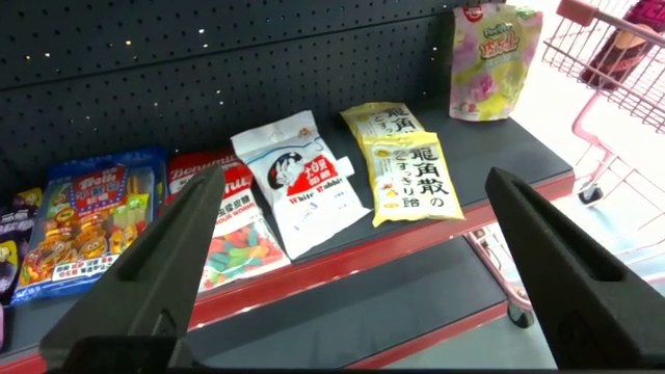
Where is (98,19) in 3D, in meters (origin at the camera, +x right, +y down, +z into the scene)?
(-0.310, -0.233, 0.445)

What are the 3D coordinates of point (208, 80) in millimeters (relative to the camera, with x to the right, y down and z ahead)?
(-201, -185, 546)

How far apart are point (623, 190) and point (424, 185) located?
1203 millimetres

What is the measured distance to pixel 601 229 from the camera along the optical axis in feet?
3.79

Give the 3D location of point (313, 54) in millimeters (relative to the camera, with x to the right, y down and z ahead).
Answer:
(-33, -241, 580)

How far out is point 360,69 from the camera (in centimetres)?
63.0

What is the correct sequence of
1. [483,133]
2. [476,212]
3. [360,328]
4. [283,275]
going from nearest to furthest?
[283,275] → [476,212] → [483,133] → [360,328]

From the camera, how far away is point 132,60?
0.49 m

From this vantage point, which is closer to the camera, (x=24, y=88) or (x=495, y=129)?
(x=24, y=88)

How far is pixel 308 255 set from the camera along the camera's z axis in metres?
0.47

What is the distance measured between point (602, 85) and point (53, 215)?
0.87m

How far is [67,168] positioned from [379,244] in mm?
505

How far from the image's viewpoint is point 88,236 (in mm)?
453

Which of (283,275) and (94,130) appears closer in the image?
(283,275)

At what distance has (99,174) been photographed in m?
0.53

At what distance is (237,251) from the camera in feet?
1.49

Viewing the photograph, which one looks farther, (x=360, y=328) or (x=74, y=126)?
(x=360, y=328)

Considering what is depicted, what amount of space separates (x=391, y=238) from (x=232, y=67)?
1.212 feet

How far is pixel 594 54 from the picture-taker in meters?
0.56

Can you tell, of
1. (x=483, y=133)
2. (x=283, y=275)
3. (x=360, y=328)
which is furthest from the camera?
(x=360, y=328)

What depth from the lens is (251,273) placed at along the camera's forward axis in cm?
44.7

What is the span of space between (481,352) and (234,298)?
720 millimetres

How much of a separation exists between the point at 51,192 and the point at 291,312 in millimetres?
531
